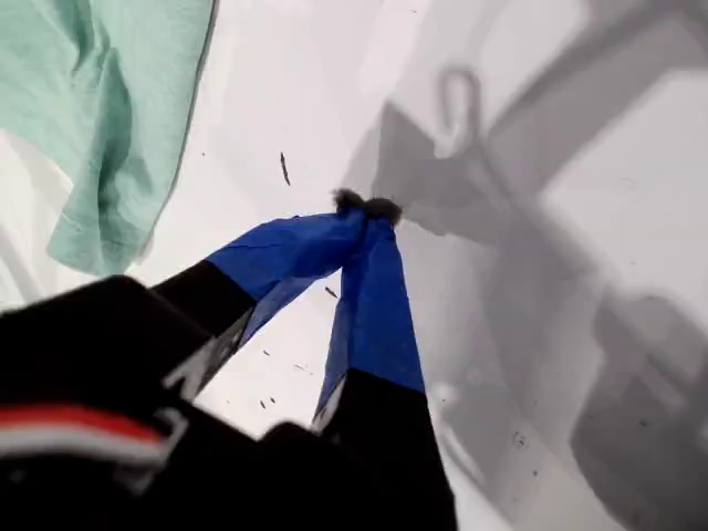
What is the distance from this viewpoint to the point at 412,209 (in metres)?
0.152

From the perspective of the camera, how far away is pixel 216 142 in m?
0.193

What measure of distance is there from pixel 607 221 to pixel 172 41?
0.140 m

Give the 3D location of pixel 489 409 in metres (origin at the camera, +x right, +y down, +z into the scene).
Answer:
(0.044, 0.046, 0.174)

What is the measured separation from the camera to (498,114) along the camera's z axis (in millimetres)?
122

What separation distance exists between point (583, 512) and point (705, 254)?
0.325 feet

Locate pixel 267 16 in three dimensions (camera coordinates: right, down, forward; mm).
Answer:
(-23, -69, 151)

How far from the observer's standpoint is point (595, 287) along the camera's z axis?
0.423 ft

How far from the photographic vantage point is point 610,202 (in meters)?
0.116

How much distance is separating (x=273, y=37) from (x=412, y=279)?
8.0 cm

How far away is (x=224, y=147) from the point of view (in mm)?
191

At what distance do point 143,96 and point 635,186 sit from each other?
0.551ft

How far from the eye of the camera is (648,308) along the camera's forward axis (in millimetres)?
123

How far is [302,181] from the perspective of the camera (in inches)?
6.85

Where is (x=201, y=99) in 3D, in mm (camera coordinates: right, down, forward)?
(-51, -57, 187)

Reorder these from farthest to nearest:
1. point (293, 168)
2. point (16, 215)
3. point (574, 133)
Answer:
point (16, 215), point (293, 168), point (574, 133)

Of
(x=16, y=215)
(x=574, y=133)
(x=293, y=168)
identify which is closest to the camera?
(x=574, y=133)

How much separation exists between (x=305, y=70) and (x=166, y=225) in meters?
0.125

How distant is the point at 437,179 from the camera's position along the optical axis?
0.141 meters

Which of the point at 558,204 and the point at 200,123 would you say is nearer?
the point at 558,204

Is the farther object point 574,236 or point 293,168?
point 293,168

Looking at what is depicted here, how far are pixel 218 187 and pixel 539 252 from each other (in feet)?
0.403

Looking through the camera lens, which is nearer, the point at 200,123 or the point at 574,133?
the point at 574,133
